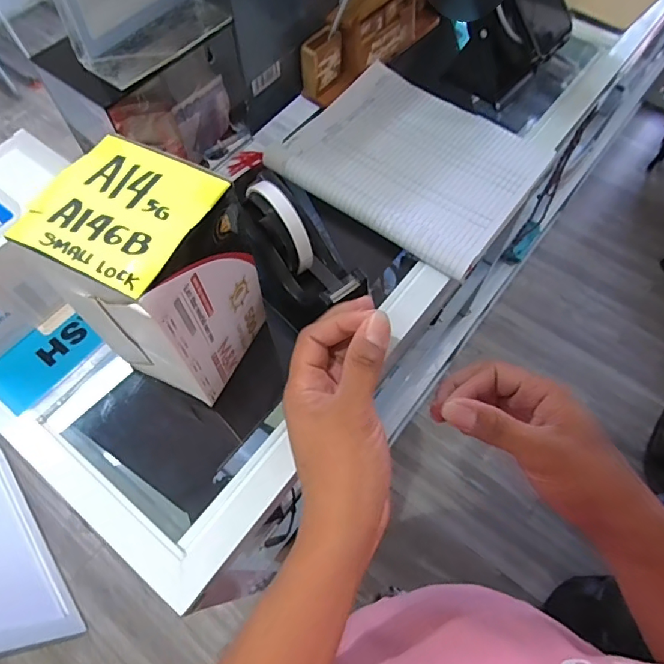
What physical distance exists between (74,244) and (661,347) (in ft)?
6.055

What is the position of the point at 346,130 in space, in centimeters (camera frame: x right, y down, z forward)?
(1.6, -22.9, 53.8)

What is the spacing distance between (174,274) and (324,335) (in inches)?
3.98

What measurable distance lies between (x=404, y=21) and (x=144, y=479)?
0.627m

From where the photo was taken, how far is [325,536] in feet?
0.891

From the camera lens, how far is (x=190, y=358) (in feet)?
1.069

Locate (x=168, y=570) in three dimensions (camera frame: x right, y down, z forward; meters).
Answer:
(-0.121, 0.176, 0.351)

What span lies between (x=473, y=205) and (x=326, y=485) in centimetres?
34.3

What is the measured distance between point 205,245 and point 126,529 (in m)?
0.231

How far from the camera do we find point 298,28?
0.516 meters

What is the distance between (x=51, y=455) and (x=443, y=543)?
118.1 centimetres

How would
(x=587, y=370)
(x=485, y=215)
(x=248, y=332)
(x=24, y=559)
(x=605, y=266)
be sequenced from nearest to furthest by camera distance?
(x=248, y=332), (x=485, y=215), (x=24, y=559), (x=587, y=370), (x=605, y=266)

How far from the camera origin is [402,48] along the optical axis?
598 millimetres

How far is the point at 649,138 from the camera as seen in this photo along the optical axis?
183.2 centimetres

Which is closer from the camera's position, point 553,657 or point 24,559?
point 553,657

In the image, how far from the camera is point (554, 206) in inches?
59.86

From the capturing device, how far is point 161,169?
291 mm

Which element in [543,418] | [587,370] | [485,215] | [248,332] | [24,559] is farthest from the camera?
[587,370]

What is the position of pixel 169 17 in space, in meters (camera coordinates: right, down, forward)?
(-0.145, -0.280, 0.421)

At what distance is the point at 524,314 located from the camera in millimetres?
1627

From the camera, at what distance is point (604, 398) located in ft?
5.014

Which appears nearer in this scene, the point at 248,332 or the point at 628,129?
the point at 248,332
